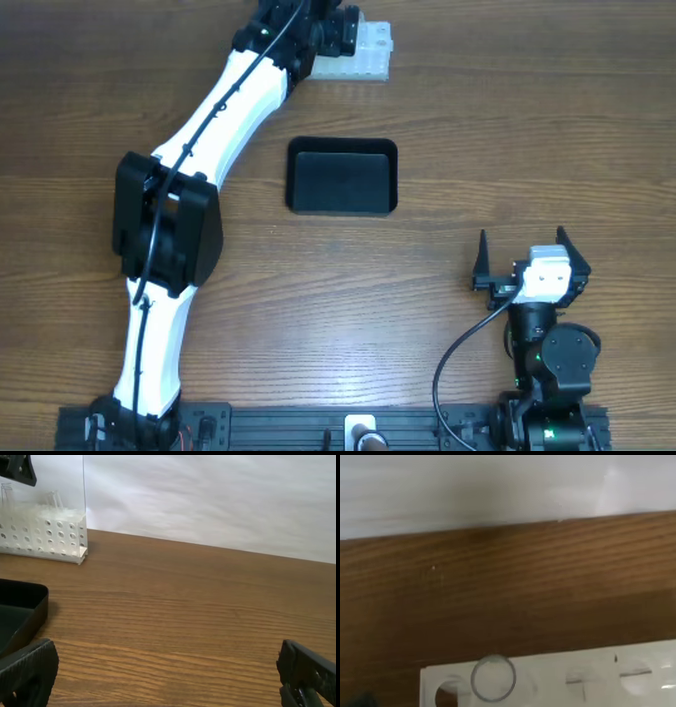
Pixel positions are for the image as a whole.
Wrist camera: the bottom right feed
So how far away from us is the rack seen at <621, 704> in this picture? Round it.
14 cm

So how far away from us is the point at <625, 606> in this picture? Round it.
26 cm

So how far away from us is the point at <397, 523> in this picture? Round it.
29 cm

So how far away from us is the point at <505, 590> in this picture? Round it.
27 cm

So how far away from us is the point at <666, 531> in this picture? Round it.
29 cm

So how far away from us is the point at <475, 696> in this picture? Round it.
15 cm

